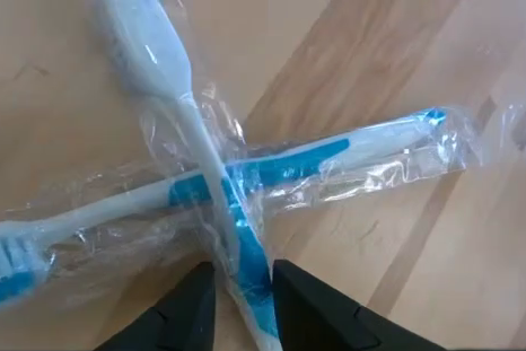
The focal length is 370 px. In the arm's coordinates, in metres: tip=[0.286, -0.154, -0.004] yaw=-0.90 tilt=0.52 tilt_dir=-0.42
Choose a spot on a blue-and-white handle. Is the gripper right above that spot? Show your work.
Blue-and-white handle: pixel (245, 254)
Spot straight below the gripper: (247, 270)
Gap right in the picture ≈ -0.003 m
Gap up in the picture ≈ 0.006 m
Picture right, in the arm's axes = (cos(yaw), sin(yaw)) = (cos(-0.90), sin(-0.90)) = (0.622, -0.783)
Picture up, in the arm's axes = (-sin(yaw), cos(yaw)) = (0.783, 0.622)
Move = gap right × picture right + gap up × picture up = -0.003 × (0.622, -0.783) + 0.006 × (0.783, 0.622) = (0.003, 0.006) m
Target = tip + move = (0.286, -0.154) + (0.003, 0.006) = (0.289, -0.148) m
Distance to move = √(0.003² + 0.006²) = 0.007 m
Lined up (within 0.02 m)? 0.007 < 0.02, so yes
